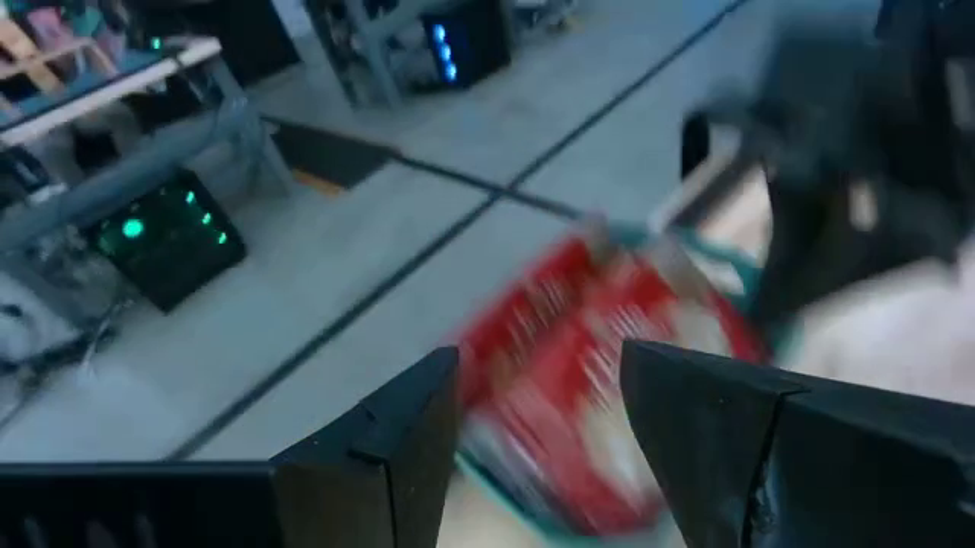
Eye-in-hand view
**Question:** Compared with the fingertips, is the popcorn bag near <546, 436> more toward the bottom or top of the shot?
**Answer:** bottom

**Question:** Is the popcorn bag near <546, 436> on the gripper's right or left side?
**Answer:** right

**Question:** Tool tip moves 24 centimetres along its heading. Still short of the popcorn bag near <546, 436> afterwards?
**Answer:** no

